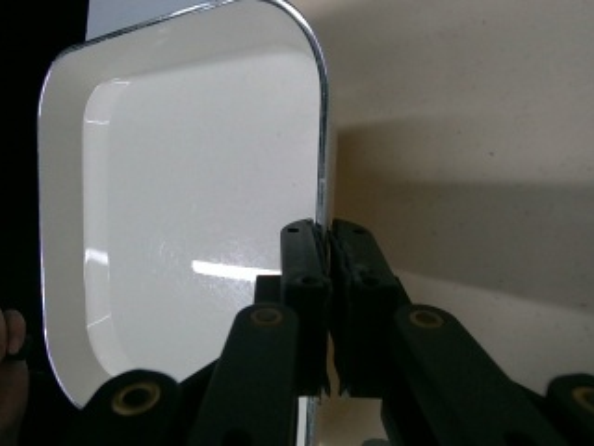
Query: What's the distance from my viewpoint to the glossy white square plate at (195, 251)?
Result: 0.169 m.
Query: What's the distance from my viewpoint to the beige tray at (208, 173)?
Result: 0.165 m.
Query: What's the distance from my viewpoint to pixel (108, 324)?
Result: 0.202 m.
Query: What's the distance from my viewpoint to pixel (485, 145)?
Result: 0.111 m.
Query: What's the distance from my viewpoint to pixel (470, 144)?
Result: 0.115 m.
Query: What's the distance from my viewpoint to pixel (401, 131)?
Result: 0.132 m.
